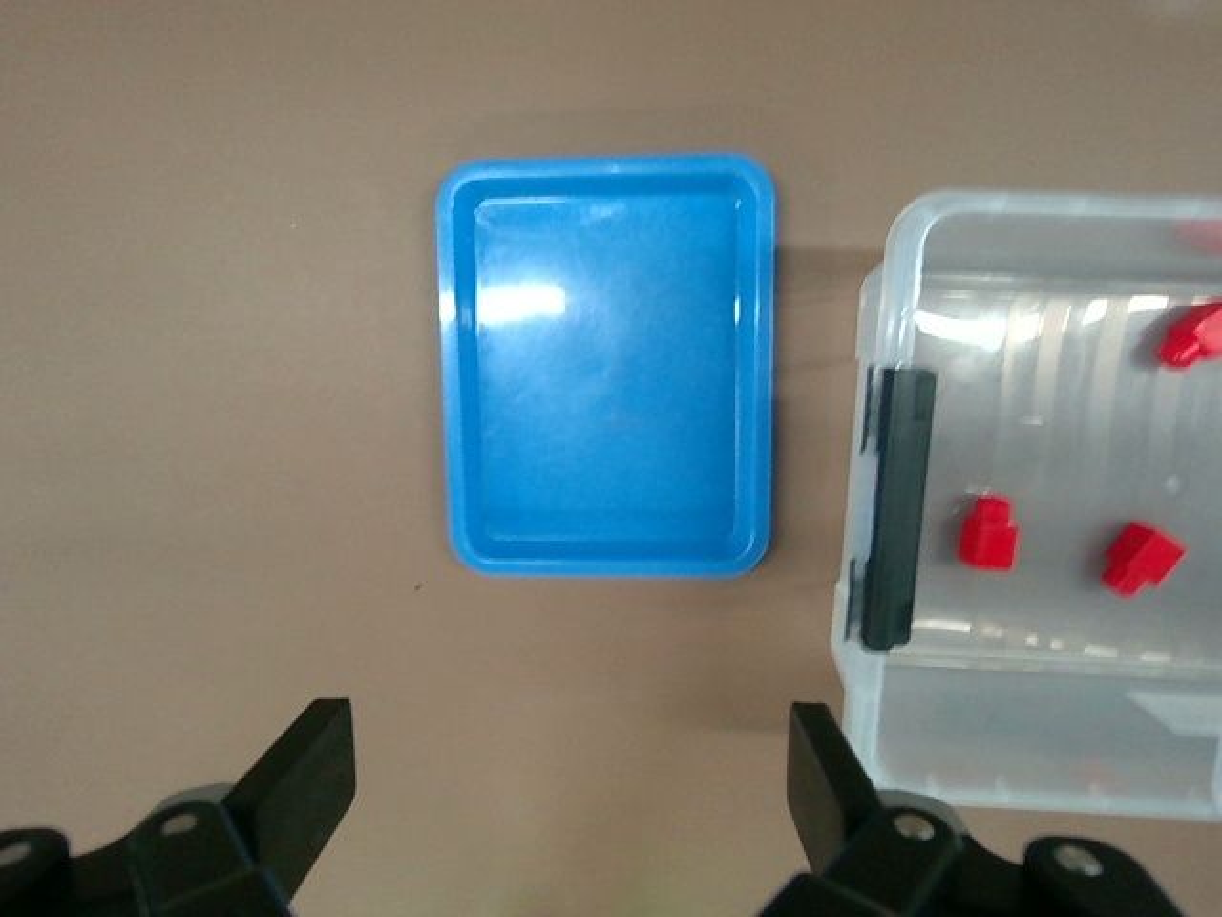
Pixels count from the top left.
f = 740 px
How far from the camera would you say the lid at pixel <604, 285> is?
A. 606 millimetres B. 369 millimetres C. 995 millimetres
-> A.
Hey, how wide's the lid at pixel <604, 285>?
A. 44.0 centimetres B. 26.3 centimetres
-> B.
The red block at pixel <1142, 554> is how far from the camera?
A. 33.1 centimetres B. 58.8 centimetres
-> B.
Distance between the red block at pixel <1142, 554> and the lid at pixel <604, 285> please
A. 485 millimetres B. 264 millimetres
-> A.
